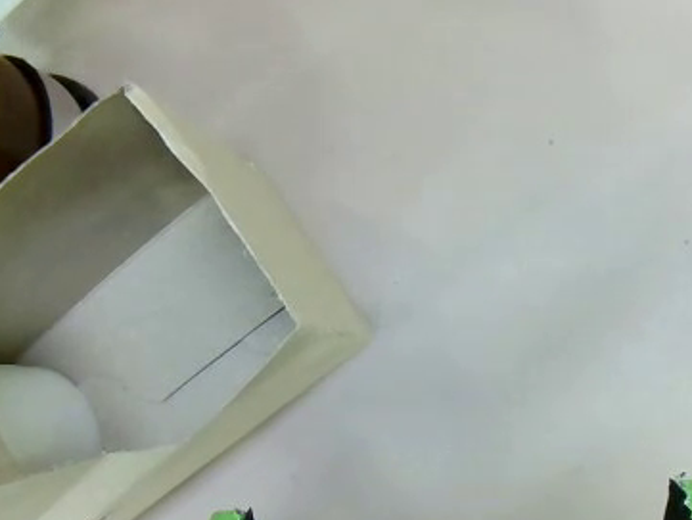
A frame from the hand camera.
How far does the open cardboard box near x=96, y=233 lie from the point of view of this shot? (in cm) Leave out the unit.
24.0
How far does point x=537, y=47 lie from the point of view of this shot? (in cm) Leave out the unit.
24.9
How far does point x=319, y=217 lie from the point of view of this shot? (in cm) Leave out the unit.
25.8
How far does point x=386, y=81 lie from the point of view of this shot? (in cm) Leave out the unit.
26.1
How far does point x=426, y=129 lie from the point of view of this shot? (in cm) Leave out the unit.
25.3
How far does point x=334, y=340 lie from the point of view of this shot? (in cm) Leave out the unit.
21.0
